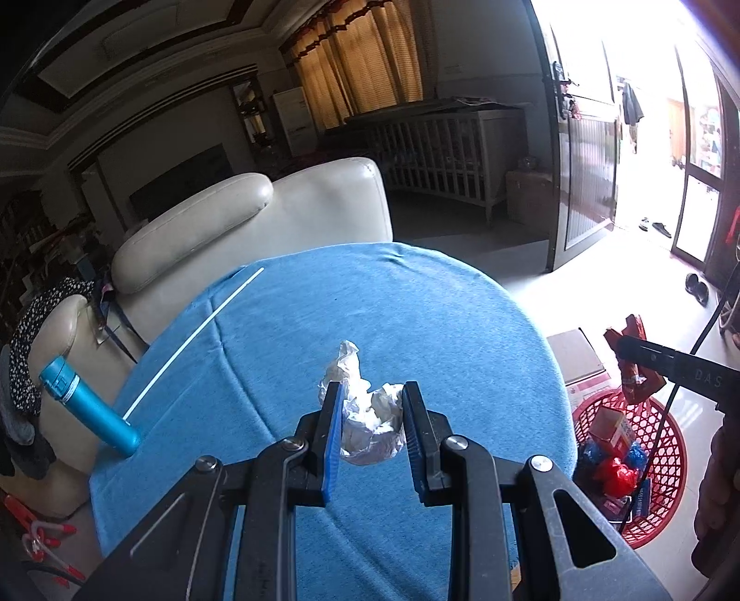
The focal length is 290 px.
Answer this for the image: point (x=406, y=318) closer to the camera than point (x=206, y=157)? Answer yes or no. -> Yes
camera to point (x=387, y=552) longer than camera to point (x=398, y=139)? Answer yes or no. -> No
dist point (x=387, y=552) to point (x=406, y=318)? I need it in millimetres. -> 328 millimeters
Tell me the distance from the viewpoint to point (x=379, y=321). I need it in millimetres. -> 451 millimeters
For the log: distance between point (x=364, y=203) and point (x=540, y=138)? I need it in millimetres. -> 1744 millimeters
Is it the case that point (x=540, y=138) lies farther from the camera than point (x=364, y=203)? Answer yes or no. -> Yes
